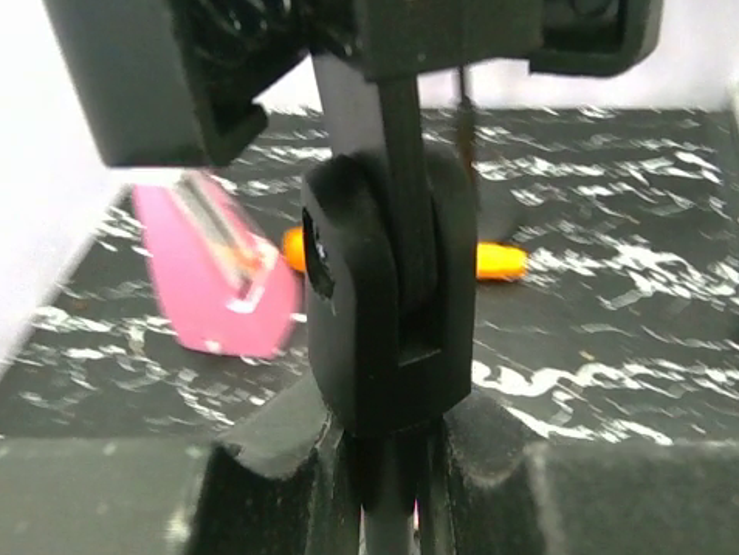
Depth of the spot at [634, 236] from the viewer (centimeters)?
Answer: Approx. 59.7 cm
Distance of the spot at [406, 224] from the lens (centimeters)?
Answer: Approx. 6.7 cm
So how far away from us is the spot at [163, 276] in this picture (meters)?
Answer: Approx. 0.527 m
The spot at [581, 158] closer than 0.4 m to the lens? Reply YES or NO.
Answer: NO
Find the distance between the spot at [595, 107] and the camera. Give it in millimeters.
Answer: Approx. 736 mm
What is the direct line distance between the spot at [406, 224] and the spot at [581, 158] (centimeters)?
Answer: Approx. 67.2 cm
